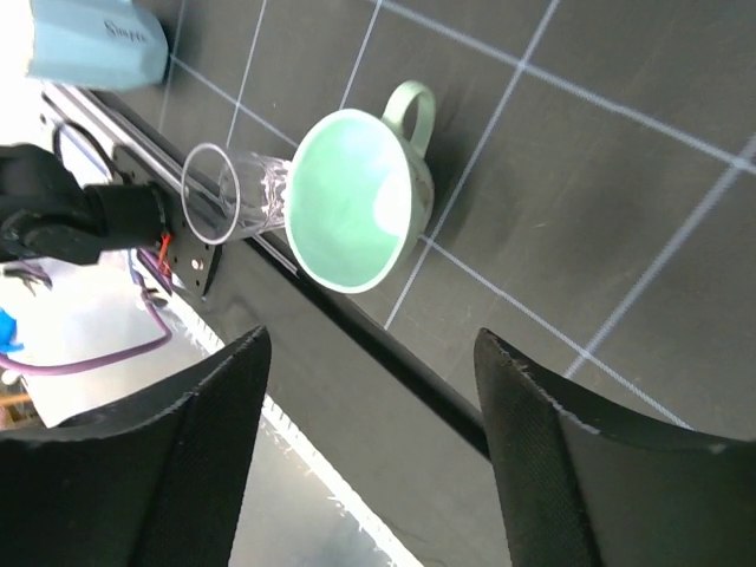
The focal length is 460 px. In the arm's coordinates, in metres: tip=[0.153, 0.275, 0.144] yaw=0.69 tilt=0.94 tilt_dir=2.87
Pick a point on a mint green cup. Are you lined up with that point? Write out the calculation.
Mint green cup: pixel (358, 209)
Spot straight below the gripper: (523, 287)
Gap right in the image ≈ -0.101 m
Gap up in the image ≈ 0.042 m
Image right, in the arm's axes = (cos(yaw), sin(yaw)) = (cos(0.69), sin(0.69)) = (0.771, 0.637)
Image up, in the arm's axes = (-sin(yaw), cos(yaw)) = (-0.637, 0.771)
Move = gap right · image right + gap up · image up = -0.101 · (0.771, 0.637) + 0.042 · (-0.637, 0.771) = (-0.105, -0.032) m
Target = tip + move = (0.153, 0.275) + (-0.105, -0.032) = (0.048, 0.243) m
Distance to move = √((-0.105)² + (-0.032)²) = 0.110 m
Lined up (within 0.02 m)? 0.110 ≥ 0.02, so no
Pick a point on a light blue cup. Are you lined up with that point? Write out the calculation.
Light blue cup: pixel (92, 44)
Spot straight below the gripper: (523, 287)
Gap right in the image ≈ -0.324 m
Gap up in the image ≈ 0.169 m
Image right, in the arm's axes = (cos(yaw), sin(yaw)) = (cos(0.69), sin(0.69)) = (0.771, 0.637)
Image up, in the arm's axes = (-sin(yaw), cos(yaw)) = (-0.637, 0.771)
Move = gap right · image right + gap up · image up = -0.324 · (0.771, 0.637) + 0.169 · (-0.637, 0.771) = (-0.357, -0.076) m
Target = tip + move = (0.153, 0.275) + (-0.357, -0.076) = (-0.204, 0.199) m
Distance to move = √((-0.357)² + (-0.076)²) = 0.365 m
Lined up (within 0.02 m)? 0.365 ≥ 0.02, so no
